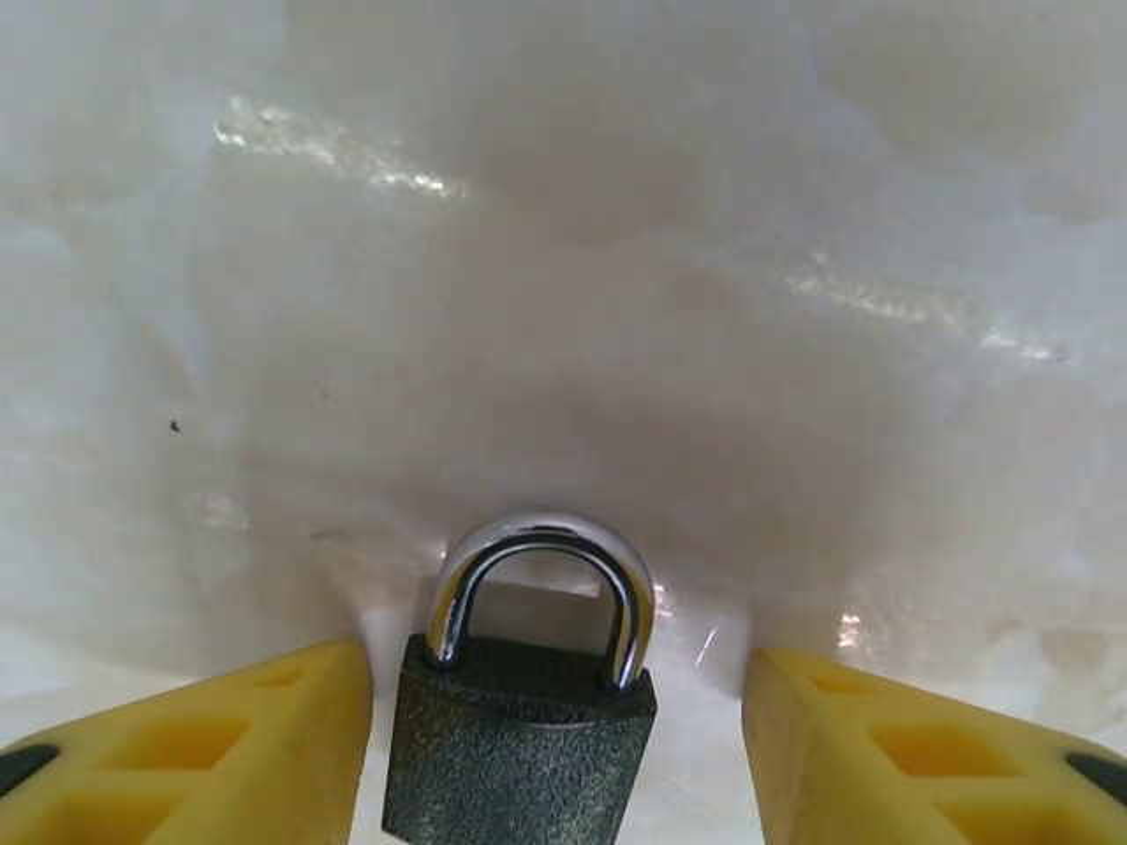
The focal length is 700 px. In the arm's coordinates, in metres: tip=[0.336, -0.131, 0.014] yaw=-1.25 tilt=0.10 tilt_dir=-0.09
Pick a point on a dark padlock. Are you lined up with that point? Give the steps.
Dark padlock: at (518, 740)
Going straight down, the gripper lands at: (557, 681)
Offset right in the picture ≈ -0.004 m
Offset up in the picture ≈ -0.001 m
Picture right, in the arm's axes = (cos(yaw), sin(yaw)) = (cos(-1.25), sin(-1.25)) = (0.315, -0.949)
Picture up, in the arm's axes = (-sin(yaw), cos(yaw)) = (0.949, 0.315)
Move = offset right * picture right + offset up * picture up = -0.004 * (0.315, -0.949) + (-0.001) * (0.949, 0.315) = (-0.002, 0.003) m
Goal = tip + move = (0.336, -0.131) + (-0.002, 0.003) = (0.334, -0.128) m
Length of the move = sqrt((-0.002)^2 + 0.003^2) = 0.004 m
Lined up (within 0.02 m)? 0.004 < 0.02, so yes
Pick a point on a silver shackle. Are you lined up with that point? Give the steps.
Silver shackle: at (522, 532)
Going straight down, the gripper lands at: (557, 681)
Offset right in the picture ≈ -0.004 m
Offset up in the picture ≈ 0.025 m
Picture right, in the arm's axes = (cos(yaw), sin(yaw)) = (cos(-1.25), sin(-1.25)) = (0.315, -0.949)
Picture up, in the arm's axes = (-sin(yaw), cos(yaw)) = (0.949, 0.315)
Move = offset right * picture right + offset up * picture up = -0.004 * (0.315, -0.949) + 0.025 * (0.949, 0.315) = (0.022, 0.012) m
Goal = tip + move = (0.336, -0.131) + (0.022, 0.012) = (0.358, -0.119) m
Length of the move = sqrt(0.022^2 + 0.012^2) = 0.025 m
Lined up (within 0.02 m)? 0.025 >= 0.02, so no
